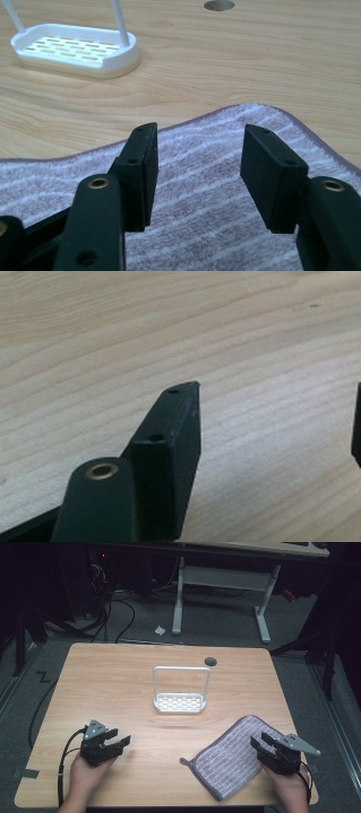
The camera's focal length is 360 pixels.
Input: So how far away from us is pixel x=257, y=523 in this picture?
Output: It's 119 millimetres away.
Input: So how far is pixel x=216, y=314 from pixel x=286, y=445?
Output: approx 77 millimetres
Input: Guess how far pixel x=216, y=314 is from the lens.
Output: 176 millimetres or so.
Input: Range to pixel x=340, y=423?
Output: It's 142 millimetres away.
